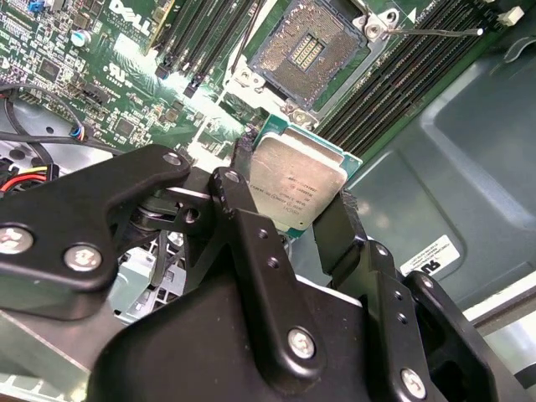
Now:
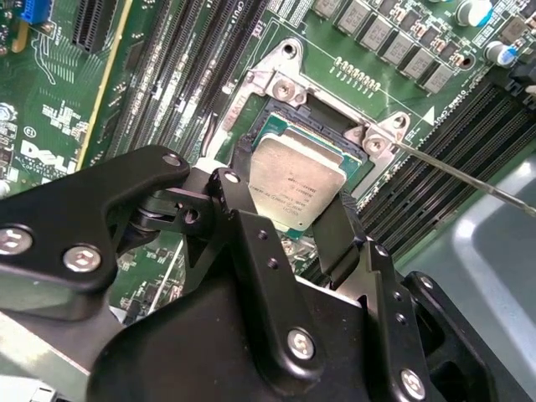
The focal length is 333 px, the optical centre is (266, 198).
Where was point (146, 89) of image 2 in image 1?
out of view
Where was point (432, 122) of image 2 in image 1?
[414, 20]
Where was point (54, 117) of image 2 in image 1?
out of view
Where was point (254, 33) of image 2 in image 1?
out of view
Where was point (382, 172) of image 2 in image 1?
[375, 58]
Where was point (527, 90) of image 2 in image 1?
out of view
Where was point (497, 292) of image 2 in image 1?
[447, 144]
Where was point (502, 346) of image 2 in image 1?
[446, 169]
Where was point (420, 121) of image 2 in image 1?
[405, 19]
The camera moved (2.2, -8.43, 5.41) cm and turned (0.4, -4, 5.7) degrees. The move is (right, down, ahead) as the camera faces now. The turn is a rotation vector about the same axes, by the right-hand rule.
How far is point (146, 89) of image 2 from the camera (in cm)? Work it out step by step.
Match in image 1: out of view, so can't triangulate
Estimated depth ≈ 13.3 cm
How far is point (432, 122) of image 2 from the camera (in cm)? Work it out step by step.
Match in image 1: (414, 20)
Lens distortion: small
With the camera's turn undone = (414, 20) rotated by (-0.4, 4, -5.7) degrees = (423, 2)
Shift in y = 2 - 122 = -120 px
Pixels from centre = 2 - 198 = -196 px
Depth = (focal length × move down - pixels from centre × move ahead) / shift = (333 × (-8.43) - (-196) × 5.41) / (-120) = (-2807.19 - (-1060.36)) / (-120) = -1746.83 / (-120) = 14.6 cm
